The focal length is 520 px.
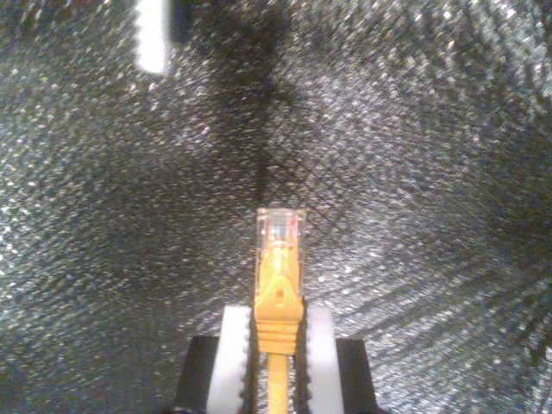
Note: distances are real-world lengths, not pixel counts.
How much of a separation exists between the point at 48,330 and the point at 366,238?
22.6cm

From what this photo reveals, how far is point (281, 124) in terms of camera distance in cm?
35.2

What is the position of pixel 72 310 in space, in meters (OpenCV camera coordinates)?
(-0.144, 0.072, 0.361)

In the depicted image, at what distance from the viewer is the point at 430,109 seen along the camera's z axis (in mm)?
351

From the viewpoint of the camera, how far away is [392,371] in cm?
36.0

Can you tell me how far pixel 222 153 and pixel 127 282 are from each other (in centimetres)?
11.0

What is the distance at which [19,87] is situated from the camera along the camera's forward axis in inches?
13.75

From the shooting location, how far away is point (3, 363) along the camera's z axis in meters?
0.36

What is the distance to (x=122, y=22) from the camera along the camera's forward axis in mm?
343

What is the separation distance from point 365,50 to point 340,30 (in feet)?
0.07

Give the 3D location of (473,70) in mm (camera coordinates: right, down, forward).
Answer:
(126, -89, 349)

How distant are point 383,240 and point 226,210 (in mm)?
109

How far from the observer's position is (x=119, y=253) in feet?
1.18

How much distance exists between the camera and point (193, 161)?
1.163ft

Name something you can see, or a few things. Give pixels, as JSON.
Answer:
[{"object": "clear plug", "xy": [281, 231]}]
